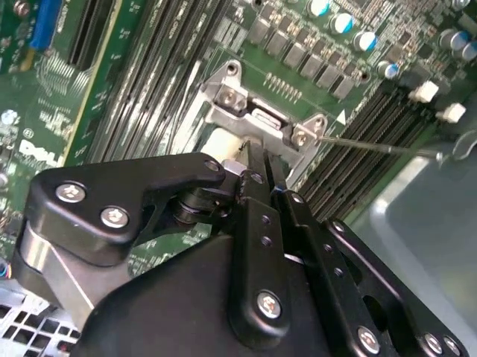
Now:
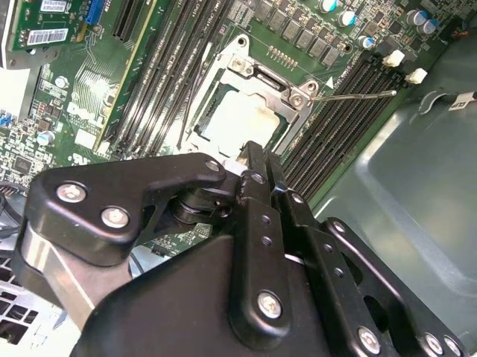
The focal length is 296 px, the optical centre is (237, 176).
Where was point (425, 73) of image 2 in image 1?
[463, 110]
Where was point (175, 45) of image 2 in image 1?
[148, 73]
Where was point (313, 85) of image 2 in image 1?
[321, 120]
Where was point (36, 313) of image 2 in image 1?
out of view
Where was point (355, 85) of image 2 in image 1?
[372, 120]
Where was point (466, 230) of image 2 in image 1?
out of view
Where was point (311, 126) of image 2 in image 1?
[318, 169]
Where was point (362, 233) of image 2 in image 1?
hidden
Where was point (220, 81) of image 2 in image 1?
[205, 118]
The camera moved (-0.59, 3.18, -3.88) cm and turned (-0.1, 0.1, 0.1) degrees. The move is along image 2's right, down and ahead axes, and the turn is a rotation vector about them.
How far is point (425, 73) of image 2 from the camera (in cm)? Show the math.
In image 1: (463, 110)
Lens distortion: small
Corrected for the turn = (463, 110) rotated by (0.1, -0.1, -0.1) degrees = (462, 109)
Parallax in x = 462 - 425 = 37 px
Pixels from centre = 462 - 237 = 225 px
Depth = (focal length * move right - pixels from centre * move ahead) / parallax = (296 * (-0.59) - 225 * (-3.88)) / 37 = (-174.64 - (-873)) / 37 = 698.36 / 37 = 18.9 cm
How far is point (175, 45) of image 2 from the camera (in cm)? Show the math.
In image 1: (148, 73)
Lens distortion: small
Corrected for the turn = (148, 73) rotated by (0.1, -0.1, -0.1) degrees = (147, 73)
Parallax in x = 147 - 175 = -28 px
Pixels from centre = 147 - 237 = -90 px
Depth = (focal length * move right - pixels from centre * move ahead) / parallax = (296 * (-0.59) - (-90) * (-3.88)) / (-28) = (-174.64 - 349.2) / (-28) = -523.84 / (-28) = 18.7 cm
